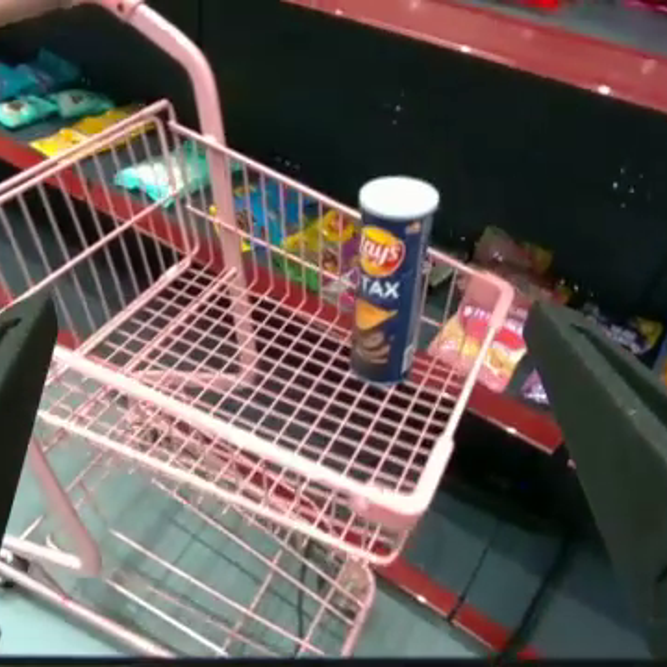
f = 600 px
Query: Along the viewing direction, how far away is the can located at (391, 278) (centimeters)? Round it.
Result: Looks like 55 cm.
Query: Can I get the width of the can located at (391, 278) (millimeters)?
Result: Somewhere near 57 mm.
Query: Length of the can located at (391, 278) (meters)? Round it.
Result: Looks like 0.21 m.
